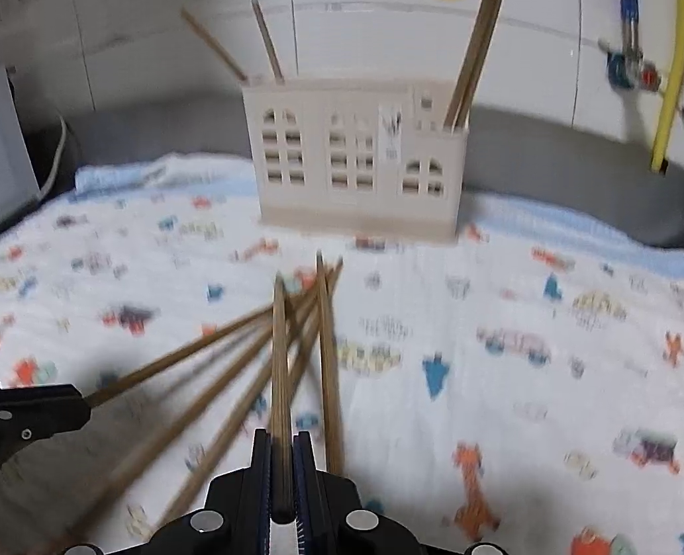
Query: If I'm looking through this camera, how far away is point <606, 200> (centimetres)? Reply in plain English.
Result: Looks like 42.0 cm.
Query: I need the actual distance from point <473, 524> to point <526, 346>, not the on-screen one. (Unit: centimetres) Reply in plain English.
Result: About 13.6 cm, straight-line.
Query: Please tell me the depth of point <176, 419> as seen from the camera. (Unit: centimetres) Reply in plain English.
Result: I'd estimate 20.1 cm.
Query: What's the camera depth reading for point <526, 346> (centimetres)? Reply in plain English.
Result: Point <526, 346> sits about 25.7 cm away.
